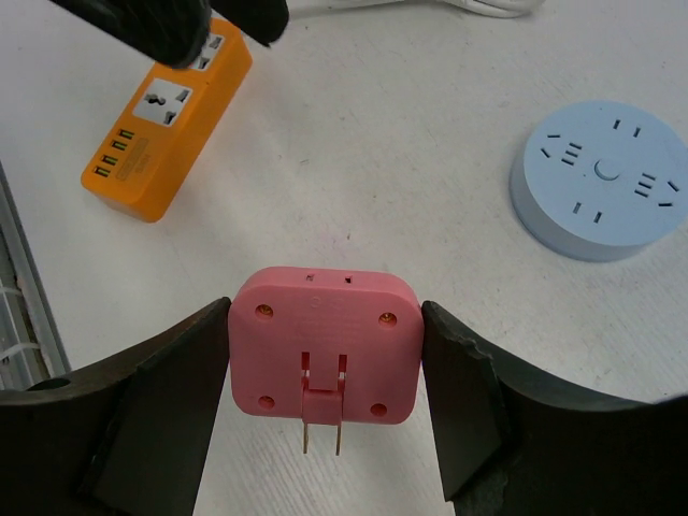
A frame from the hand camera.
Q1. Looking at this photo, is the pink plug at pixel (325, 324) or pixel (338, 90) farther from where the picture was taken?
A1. Pixel (338, 90)

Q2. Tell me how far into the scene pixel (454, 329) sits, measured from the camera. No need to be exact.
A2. Around 5 in

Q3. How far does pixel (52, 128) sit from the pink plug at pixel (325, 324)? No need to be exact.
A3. Around 13 in

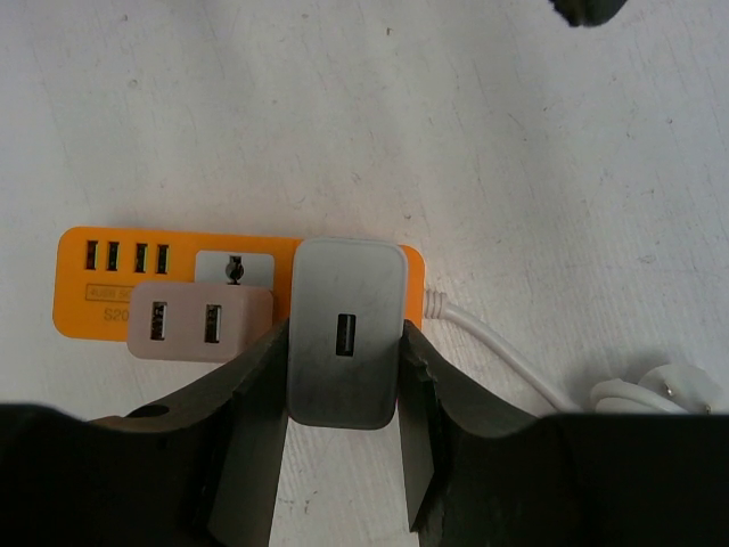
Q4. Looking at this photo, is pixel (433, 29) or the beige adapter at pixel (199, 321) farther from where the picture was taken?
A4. Pixel (433, 29)

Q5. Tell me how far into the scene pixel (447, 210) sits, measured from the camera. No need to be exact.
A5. Around 9 in

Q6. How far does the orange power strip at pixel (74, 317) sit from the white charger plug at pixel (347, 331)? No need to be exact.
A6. Around 5 in

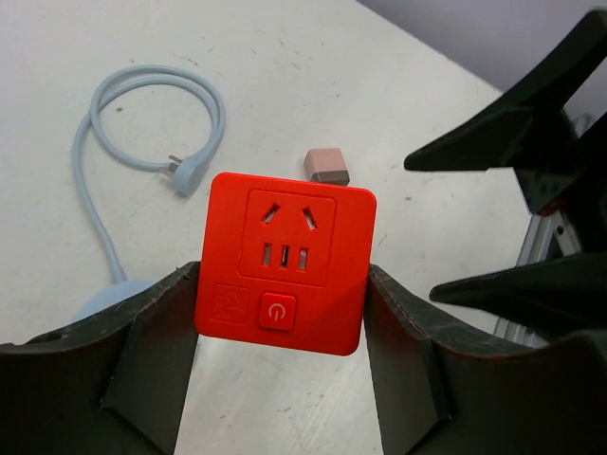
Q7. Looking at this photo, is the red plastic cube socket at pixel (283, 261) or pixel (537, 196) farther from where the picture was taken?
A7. Pixel (537, 196)

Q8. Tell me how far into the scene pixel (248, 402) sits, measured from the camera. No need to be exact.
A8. Around 13 in

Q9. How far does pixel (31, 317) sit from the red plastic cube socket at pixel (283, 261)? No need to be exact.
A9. Around 12 in

